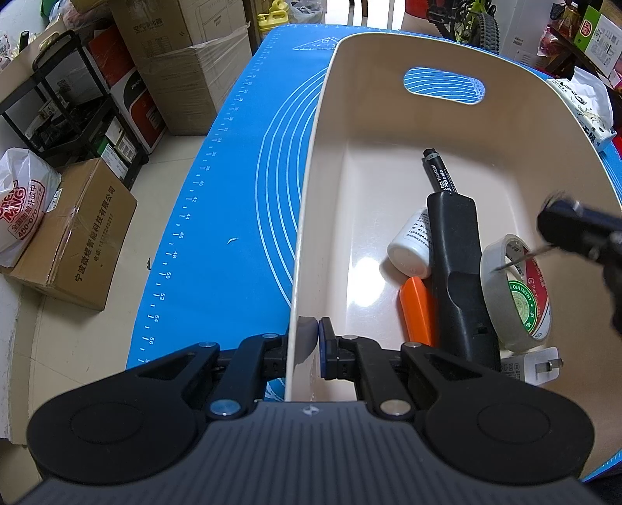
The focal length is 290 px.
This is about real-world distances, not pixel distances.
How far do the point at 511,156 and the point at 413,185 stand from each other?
11.9 cm

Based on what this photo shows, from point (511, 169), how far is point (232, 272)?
0.293m

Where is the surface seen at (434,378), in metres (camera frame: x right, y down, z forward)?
(0.032, 0.033, 0.067)

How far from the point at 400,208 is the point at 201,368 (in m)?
0.215

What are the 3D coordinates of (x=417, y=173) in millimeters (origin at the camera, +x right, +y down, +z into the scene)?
(101, -78, 260)

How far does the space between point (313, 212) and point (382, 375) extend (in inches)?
3.13

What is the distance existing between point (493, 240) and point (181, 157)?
3.252 ft

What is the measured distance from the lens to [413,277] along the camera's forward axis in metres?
0.191

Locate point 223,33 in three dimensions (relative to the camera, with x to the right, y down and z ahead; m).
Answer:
(-0.292, -0.718, 0.707)

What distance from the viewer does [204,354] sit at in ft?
0.269

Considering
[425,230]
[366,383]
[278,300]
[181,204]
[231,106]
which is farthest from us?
[231,106]

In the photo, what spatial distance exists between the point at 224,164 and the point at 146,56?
0.750m

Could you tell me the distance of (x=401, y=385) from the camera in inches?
2.66

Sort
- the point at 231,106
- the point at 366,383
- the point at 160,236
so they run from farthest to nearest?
the point at 160,236 → the point at 231,106 → the point at 366,383

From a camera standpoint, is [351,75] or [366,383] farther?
[351,75]

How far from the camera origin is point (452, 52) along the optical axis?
0.183 metres

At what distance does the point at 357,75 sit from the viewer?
21.0 centimetres

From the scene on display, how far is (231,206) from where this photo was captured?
0.834 ft

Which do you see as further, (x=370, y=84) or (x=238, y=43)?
(x=238, y=43)

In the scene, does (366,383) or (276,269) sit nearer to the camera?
(366,383)

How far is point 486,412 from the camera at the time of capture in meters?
0.050

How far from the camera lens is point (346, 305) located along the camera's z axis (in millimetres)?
211

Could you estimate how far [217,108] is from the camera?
852 millimetres
